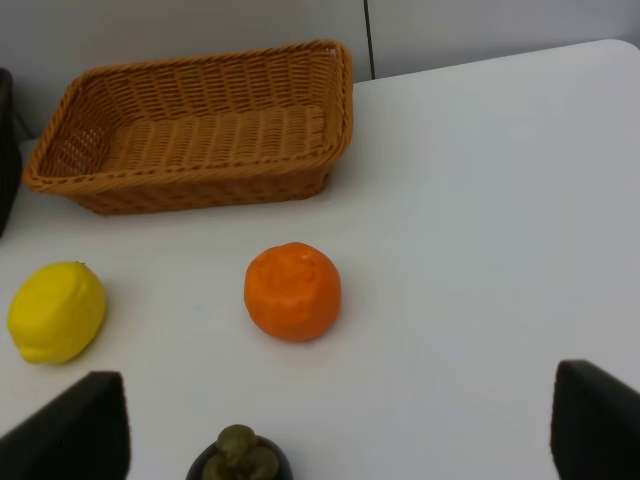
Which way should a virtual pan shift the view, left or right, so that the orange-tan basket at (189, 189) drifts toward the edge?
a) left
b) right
b

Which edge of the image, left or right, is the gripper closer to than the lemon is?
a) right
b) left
a

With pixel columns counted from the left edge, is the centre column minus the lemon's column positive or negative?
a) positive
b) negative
a

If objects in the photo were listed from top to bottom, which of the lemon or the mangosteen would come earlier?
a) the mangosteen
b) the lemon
b

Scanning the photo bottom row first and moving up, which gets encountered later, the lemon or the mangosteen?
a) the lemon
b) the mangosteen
a

